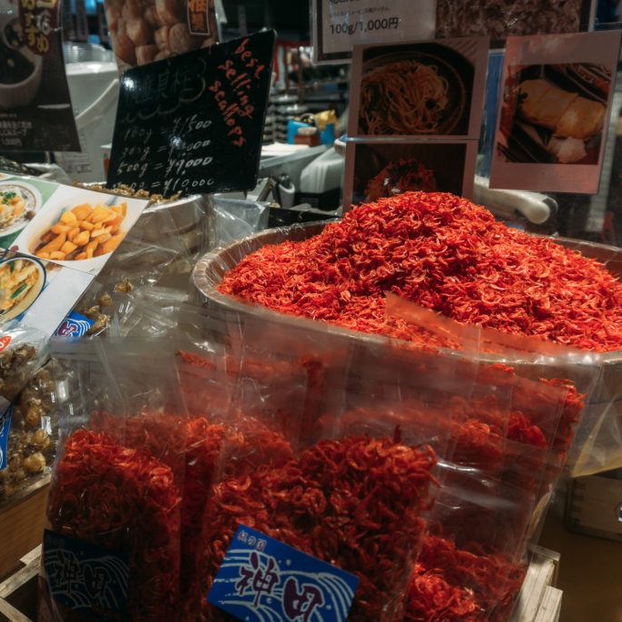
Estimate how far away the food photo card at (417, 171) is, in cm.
127.6
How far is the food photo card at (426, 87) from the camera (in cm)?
121.5
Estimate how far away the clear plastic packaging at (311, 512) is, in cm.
61.8
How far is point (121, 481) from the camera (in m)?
0.677
